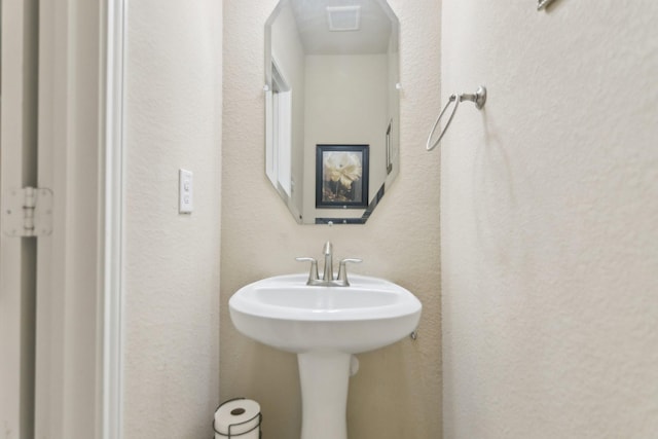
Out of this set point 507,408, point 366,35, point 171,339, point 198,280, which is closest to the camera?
point 507,408

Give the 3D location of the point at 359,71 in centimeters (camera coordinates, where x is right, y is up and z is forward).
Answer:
(11, 56, 116)

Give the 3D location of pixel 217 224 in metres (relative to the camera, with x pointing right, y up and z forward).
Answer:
(-0.41, -0.02, 1.12)

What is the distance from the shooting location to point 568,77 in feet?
1.54

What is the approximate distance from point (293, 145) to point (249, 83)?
0.28 metres

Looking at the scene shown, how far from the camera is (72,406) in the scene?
54 cm

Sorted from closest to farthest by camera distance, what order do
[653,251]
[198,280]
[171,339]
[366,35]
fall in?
[653,251] < [171,339] < [198,280] < [366,35]

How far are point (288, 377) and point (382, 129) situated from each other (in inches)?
39.0

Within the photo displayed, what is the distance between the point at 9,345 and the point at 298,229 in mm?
780

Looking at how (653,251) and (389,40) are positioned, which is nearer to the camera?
(653,251)

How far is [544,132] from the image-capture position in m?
0.53

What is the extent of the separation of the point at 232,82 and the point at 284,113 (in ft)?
0.74

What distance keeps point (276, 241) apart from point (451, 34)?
3.05 feet

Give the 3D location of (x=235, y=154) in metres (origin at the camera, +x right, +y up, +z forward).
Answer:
(-0.35, 0.25, 1.16)

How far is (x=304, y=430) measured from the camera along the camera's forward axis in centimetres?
94

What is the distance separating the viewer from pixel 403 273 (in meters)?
1.12

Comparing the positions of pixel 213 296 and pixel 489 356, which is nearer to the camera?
pixel 489 356

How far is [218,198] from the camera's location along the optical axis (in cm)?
113

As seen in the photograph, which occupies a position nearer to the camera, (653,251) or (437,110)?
(653,251)

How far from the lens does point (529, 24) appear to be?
57 centimetres

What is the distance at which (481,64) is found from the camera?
778 millimetres

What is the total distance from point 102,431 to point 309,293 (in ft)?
1.94

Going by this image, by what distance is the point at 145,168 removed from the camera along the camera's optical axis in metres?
0.70
